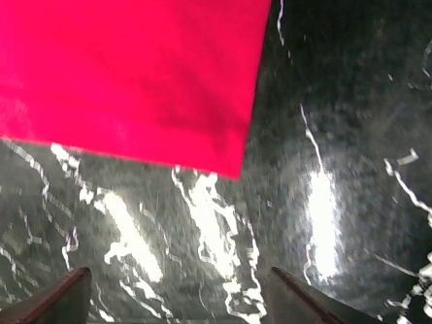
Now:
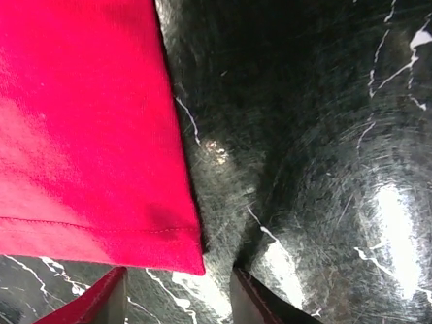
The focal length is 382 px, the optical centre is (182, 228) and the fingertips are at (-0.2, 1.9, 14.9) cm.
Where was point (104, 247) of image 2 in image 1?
[139, 141]
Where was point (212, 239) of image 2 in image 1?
[253, 141]
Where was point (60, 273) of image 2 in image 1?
[72, 173]
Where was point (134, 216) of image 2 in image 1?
[186, 107]
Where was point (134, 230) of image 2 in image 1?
[180, 123]
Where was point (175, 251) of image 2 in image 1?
[216, 150]
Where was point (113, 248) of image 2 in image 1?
[148, 143]
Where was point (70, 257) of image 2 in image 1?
[94, 150]
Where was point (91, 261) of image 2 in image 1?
[118, 157]
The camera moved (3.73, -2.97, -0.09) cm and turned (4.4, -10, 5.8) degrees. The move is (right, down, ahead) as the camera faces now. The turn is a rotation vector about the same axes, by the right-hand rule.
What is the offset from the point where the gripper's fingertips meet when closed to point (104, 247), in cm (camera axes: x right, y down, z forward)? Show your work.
In image 1: (139, 141)
Lens distortion: small
Corrected for the turn = (139, 141) rotated by (-4.4, 10, -5.8) degrees = (199, 173)
Disparity in x = 199 - 104 = 95 px
Pixels from centre = 199 - 182 = 17 px
Depth = (focal length × move right - pixels from centre × move ahead) / disparity = (382 × 3.73 - 17 × (-0.09)) / 95 = (1424.86 - (-1.53)) / 95 = 1426.39 / 95 = 15.0 cm
Right of the camera = (x - centre x) × depth / focal length = (104 - 182) × 15.0 / 382 = -3.1 cm
Down from the camera = (y - centre y) × depth / focal length = (247 - 228) × 15.0 / 382 = 0.7 cm
Offset = (right, down, depth) - fingertips = (-3.1, 0.7, 15.0) - (-0.2, 1.9, 14.9) = (-2.9, -1.2, 0.1) cm
Between the fingers? maybe
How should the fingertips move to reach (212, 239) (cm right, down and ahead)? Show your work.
In image 1: (253, 141)
Lens distortion: small
Corrected for the turn = (253, 141) rotated by (-4.4, 10, -5.8) degrees = (315, 158)
Disparity in x = 315 - 212 = 103 px
Pixels from centre = 315 - 182 = 133 px
Depth = (focal length × move right - pixels from centre × move ahead) / disparity = (382 × 3.73 - 133 × (-0.09)) / 103 = (1424.86 - (-11.97)) / 103 = 1436.83 / 103 = 13.9 cm
Right of the camera = (x - centre x) × depth / focal length = (212 - 182) × 13.9 / 382 = 1.1 cm
Down from the camera = (y - centre y) × depth / focal length = (239 - 228) × 13.9 / 382 = 0.4 cm
Offset = (right, down, depth) - fingertips = (1.1, 0.4, 13.9) - (-0.2, 1.9, 14.9) = (1.3, -1.5, -1.0) cm
Between the fingers? maybe
